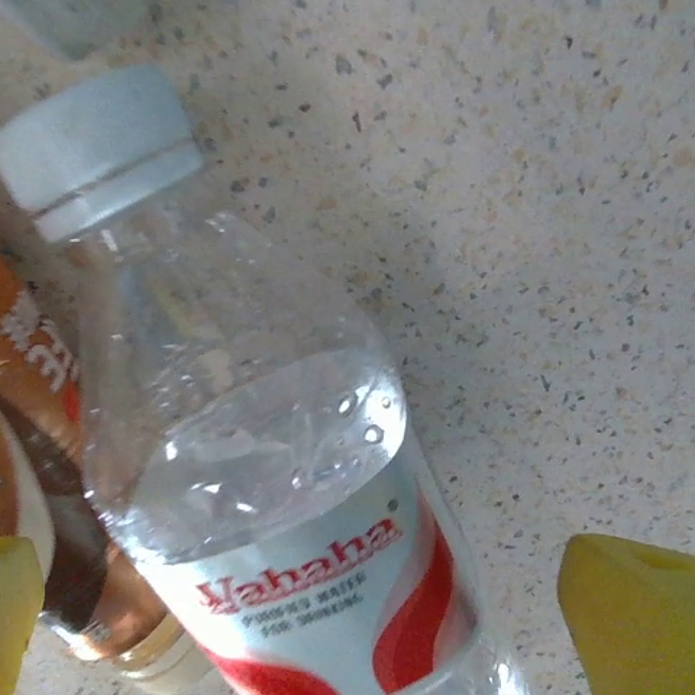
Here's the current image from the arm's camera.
To grab the white cap located at 106,144, should the gripper move toward the left or right side of the image?
left
To give the white-capped bottle located at 257,471 more sideways clearance from the white cap located at 106,144, which way should the white-capped bottle located at 257,471 be slid in the image, right or left?
right
